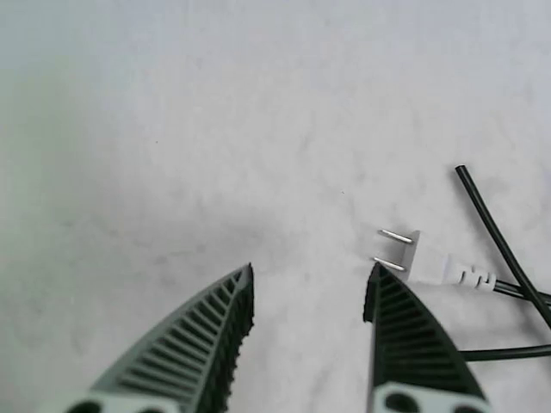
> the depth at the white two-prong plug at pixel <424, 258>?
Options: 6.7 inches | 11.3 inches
6.7 inches
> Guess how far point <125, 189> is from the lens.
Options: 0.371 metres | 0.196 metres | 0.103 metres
0.196 metres
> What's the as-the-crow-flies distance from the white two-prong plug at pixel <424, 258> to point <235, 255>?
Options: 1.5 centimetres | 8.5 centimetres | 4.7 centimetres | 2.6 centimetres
8.5 centimetres
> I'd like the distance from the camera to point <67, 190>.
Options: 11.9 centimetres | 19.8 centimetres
19.8 centimetres
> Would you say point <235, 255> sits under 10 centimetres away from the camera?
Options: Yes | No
No
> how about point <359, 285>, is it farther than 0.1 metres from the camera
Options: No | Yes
Yes
